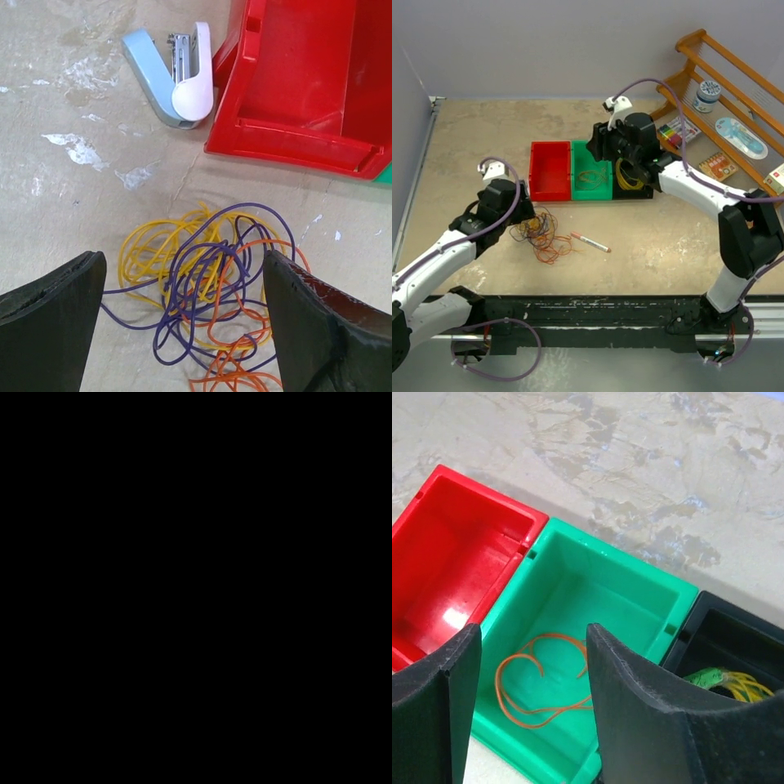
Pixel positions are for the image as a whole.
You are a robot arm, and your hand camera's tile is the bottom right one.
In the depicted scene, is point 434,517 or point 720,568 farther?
point 720,568

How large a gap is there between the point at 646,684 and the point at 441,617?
0.982ft

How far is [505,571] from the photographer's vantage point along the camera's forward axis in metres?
0.265

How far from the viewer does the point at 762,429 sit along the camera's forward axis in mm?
378

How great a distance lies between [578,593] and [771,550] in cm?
17.4

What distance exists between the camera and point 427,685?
77 mm

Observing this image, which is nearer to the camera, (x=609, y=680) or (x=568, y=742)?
(x=609, y=680)

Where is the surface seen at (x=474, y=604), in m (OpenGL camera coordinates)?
(-0.113, -0.017, -0.340)

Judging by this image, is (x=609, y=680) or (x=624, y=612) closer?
(x=609, y=680)

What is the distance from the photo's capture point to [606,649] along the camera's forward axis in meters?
0.112

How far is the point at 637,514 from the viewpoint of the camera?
1.179ft

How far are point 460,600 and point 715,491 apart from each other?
270 mm

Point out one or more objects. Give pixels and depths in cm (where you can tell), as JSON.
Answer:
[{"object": "green bin", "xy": [607, 571], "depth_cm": 28.9}, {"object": "single orange cable", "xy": [555, 635]}, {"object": "black bin", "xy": [756, 637], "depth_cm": 24.9}]

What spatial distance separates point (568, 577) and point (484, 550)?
0.094 metres

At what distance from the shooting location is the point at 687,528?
1.152ft

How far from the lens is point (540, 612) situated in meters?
0.328

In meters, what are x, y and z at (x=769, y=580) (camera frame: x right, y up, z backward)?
(0.155, 0.006, -0.331)

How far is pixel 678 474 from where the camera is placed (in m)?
0.370
